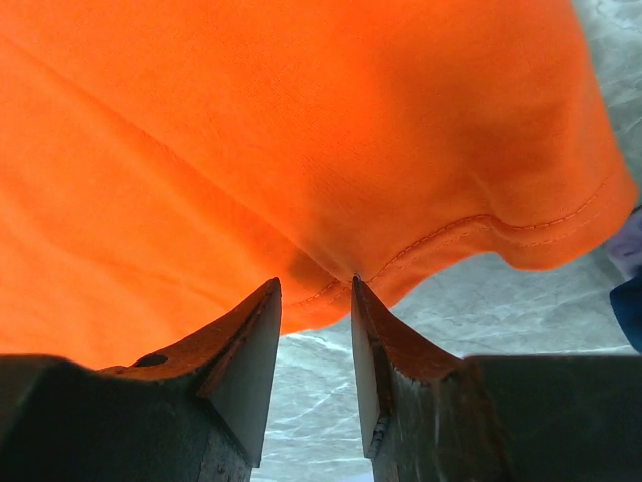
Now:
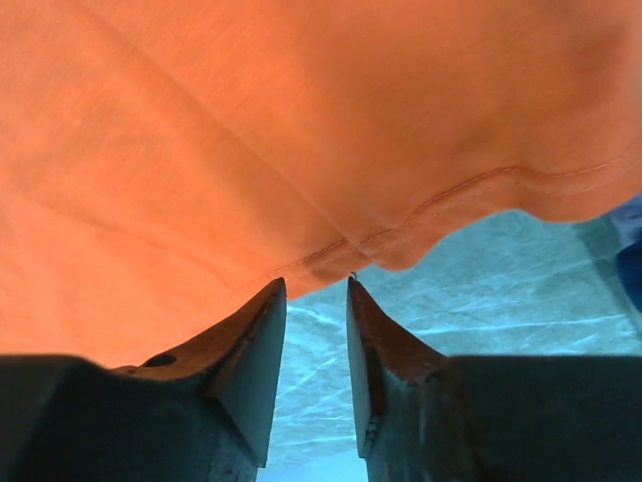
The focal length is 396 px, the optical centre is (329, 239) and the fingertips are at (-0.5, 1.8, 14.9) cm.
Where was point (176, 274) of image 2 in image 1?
[187, 306]
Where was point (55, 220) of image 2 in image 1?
[80, 261]
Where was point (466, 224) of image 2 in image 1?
[449, 265]
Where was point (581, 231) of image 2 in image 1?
[581, 264]
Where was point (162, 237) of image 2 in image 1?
[172, 274]
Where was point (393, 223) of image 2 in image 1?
[377, 267]
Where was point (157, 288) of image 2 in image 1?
[172, 318]
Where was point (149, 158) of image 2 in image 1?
[155, 208]
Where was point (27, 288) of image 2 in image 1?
[61, 318]
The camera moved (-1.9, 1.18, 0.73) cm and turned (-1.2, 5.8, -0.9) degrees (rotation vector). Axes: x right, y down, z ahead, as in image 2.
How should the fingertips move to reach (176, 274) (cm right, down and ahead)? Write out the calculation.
In image 1: (187, 306)
Lens distortion: small
With the camera's turn undone = (187, 306) rotated by (1.2, -5.8, 0.9) degrees = (139, 298)
Shift in x = 139 − 176 = -37 px
Pixels from centre = 139 − 329 = -190 px
Depth = (focal length × move right − pixels from centre × move ahead) / shift = (396 × (-1.9) − (-190) × 0.73) / (-37) = (-752.4 − (-138.7)) / (-37) = -613.7 / (-37) = 16.6 cm
Right of the camera = (x − centre x) × depth / focal length = (176 − 329) × 16.6 / 396 = -6.4 cm
Down from the camera = (y − centre y) × depth / focal length = (274 − 239) × 16.6 / 396 = 1.5 cm
From the fingertips = (right, down, depth) − fingertips = (-6.4, 1.5, 16.6) − (-0.5, 1.8, 14.9) = (-5.9, -0.3, 1.7) cm
Between the fingers? no
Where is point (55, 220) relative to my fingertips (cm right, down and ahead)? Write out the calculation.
In image 1: (80, 261)
Lens distortion: small
With the camera's turn undone = (80, 261) rotated by (1.2, -5.8, 0.9) degrees = (20, 249)
Shift in x = 20 − 55 = -35 px
Pixels from centre = 20 − 329 = -309 px
Depth = (focal length × move right − pixels from centre × move ahead) / shift = (396 × (-1.9) − (-309) × 0.73) / (-35) = (-752.4 − (-225.57)) / (-35) = -526.83 / (-35) = 15.1 cm
Right of the camera = (x − centre x) × depth / focal length = (55 − 329) × 15.1 / 396 = -10.4 cm
Down from the camera = (y − centre y) × depth / focal length = (220 − 239) × 15.1 / 396 = -0.7 cm
From the fingertips = (right, down, depth) − fingertips = (-10.4, -0.7, 15.1) − (-0.5, 1.8, 14.9) = (-9.9, -2.5, 0.2) cm
Between the fingers? no
